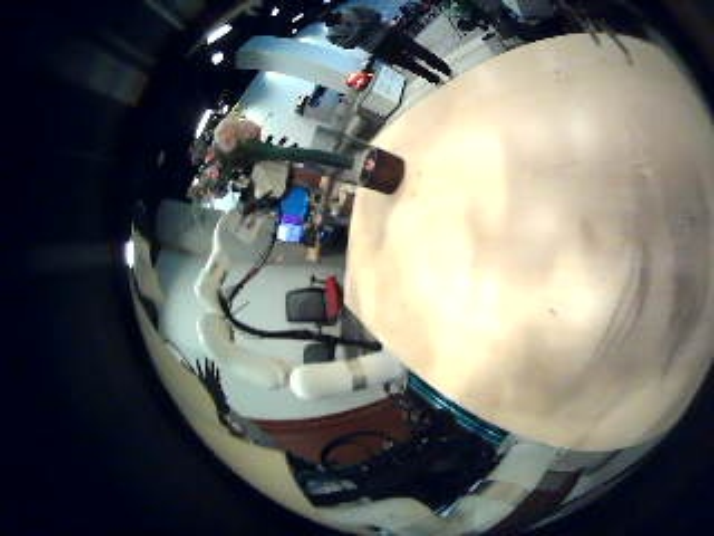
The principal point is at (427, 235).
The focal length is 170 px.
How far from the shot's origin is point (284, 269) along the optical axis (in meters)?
1.987

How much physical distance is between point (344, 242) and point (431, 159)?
2.911m

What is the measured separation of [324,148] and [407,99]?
8.338 feet

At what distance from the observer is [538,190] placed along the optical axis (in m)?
0.198

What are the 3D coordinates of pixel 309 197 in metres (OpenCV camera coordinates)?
(-1.408, -0.451, 1.674)

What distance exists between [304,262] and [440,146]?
9.281 feet

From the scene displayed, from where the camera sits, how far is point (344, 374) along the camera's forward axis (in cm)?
32.4

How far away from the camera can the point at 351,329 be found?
1.291 metres

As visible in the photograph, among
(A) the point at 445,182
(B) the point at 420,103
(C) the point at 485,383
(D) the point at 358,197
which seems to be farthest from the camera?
(D) the point at 358,197

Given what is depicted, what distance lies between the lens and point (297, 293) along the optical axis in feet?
5.680

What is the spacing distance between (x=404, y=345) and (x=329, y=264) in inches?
106.35

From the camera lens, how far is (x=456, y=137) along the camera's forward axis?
1.050ft

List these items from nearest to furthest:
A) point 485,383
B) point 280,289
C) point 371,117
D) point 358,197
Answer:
point 485,383, point 358,197, point 280,289, point 371,117

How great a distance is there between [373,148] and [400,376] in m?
0.653

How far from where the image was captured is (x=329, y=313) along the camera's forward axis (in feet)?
5.840

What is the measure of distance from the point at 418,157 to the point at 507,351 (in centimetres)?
44.8

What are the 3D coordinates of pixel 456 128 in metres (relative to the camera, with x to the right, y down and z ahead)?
(0.060, -0.234, 0.322)

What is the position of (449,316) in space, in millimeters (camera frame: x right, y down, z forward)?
(37, 143, 281)

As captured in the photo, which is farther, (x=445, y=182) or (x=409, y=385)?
(x=409, y=385)

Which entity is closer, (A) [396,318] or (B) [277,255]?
(A) [396,318]

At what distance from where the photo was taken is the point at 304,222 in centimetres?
172.1

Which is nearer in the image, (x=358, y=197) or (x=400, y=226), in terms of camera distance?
(x=400, y=226)

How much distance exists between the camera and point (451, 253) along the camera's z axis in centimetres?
29.6
